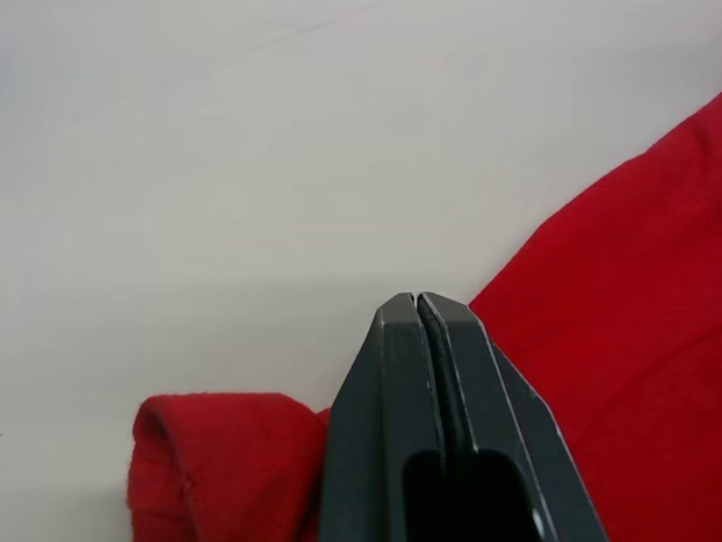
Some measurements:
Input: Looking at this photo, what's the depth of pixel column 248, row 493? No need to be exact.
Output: 0.06 m from the camera.
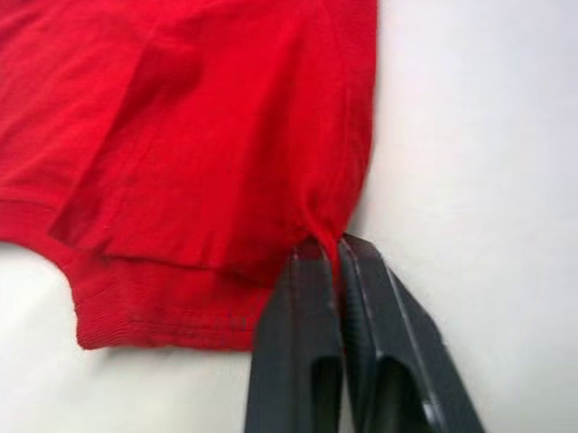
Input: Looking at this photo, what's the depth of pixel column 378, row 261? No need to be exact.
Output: 0.07 m from the camera.
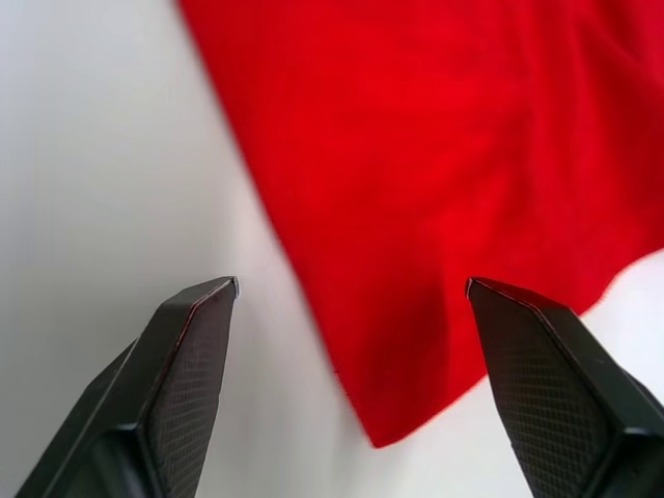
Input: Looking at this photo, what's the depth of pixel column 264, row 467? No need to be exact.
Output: 0.10 m from the camera.
